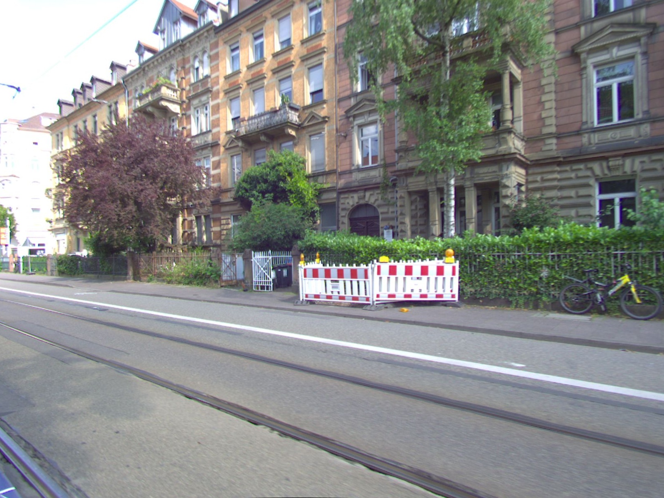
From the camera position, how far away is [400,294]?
1039 cm

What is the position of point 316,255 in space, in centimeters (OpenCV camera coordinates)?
(-53, 20, 1366)

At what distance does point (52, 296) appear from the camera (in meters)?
14.9

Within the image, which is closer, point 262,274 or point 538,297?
point 538,297

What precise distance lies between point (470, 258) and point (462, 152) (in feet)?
10.3

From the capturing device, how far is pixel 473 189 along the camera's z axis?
14718mm

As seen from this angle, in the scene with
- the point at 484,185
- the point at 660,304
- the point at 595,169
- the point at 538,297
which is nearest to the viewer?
the point at 660,304

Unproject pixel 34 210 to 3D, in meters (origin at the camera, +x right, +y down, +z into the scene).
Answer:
(-43.70, -5.51, 57.75)

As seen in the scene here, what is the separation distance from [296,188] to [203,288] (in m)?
6.64

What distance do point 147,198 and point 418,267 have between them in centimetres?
1442

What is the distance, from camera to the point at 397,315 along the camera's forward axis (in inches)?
366

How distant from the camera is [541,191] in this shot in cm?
1494

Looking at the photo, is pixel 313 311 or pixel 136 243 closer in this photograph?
pixel 313 311

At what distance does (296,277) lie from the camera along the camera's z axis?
14.0 metres

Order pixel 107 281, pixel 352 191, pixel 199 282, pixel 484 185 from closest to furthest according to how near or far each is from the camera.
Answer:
pixel 484 185 → pixel 199 282 → pixel 352 191 → pixel 107 281

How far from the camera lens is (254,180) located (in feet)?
70.5

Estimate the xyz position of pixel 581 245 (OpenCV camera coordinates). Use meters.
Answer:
(5.33, -0.08, 9.33)

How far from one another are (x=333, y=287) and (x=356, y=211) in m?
8.23

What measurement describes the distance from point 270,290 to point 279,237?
3.43m

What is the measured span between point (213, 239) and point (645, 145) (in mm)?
21874

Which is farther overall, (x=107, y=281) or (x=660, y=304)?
(x=107, y=281)

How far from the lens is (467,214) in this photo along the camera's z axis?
14.8 m

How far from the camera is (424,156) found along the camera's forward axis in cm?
1321
